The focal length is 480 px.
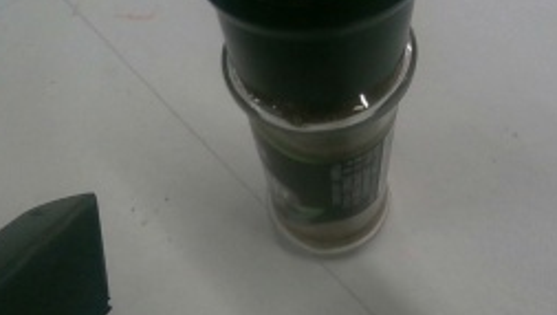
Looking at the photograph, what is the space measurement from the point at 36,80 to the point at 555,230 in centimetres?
21.8

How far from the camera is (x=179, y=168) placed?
0.18m

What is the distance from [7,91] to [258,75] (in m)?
0.17

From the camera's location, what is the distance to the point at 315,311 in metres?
0.15

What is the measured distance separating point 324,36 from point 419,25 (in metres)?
0.15

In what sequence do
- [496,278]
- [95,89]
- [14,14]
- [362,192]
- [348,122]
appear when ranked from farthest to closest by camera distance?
1. [14,14]
2. [95,89]
3. [496,278]
4. [362,192]
5. [348,122]

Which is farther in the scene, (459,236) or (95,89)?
(95,89)

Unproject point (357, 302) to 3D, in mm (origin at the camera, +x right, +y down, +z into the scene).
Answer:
(25, 46, 149)

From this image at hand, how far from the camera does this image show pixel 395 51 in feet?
0.29

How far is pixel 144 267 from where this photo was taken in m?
0.17

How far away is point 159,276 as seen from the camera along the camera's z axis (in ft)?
0.53

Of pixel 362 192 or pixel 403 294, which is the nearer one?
pixel 362 192

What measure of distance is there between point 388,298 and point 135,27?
0.17m

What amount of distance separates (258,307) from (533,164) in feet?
0.36

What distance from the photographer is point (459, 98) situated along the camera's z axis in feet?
0.61

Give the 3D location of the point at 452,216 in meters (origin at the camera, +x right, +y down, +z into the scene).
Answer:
(0.060, 0.020, 0.160)

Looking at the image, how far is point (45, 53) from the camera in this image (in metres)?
0.23

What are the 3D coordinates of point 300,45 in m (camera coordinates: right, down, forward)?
(0.004, -0.018, 0.078)

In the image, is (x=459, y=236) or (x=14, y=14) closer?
(x=459, y=236)

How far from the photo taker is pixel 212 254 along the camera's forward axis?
0.538ft

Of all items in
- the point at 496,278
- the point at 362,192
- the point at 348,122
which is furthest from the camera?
the point at 496,278

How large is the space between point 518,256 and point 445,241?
2.3 centimetres

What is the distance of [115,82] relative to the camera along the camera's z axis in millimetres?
213
